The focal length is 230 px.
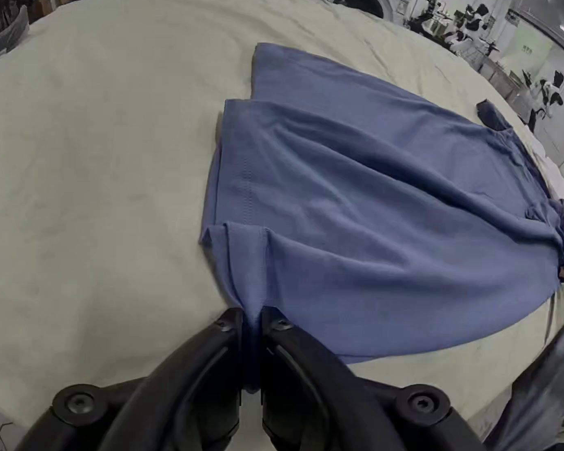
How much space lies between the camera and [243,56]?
21.3 cm

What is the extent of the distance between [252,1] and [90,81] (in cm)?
42.4

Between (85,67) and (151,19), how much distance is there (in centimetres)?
16.4

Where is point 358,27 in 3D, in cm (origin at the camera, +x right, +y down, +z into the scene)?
(20.1, -45.4, 39.8)

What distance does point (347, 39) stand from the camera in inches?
12.46

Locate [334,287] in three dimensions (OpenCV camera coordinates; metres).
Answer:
(0.041, 0.048, 0.175)

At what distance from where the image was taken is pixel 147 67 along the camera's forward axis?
167 mm

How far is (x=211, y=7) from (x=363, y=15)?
0.550m

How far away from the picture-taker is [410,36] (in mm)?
543

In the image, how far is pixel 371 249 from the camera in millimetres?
186

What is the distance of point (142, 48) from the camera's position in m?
0.181

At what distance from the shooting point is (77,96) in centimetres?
13.3

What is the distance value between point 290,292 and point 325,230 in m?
0.054

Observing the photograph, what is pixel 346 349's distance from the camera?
0.173 meters

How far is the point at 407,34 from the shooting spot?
55.8cm

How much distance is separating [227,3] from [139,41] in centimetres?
25.9

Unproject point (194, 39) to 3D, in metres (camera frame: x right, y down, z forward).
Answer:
(-0.099, -0.227, 0.208)
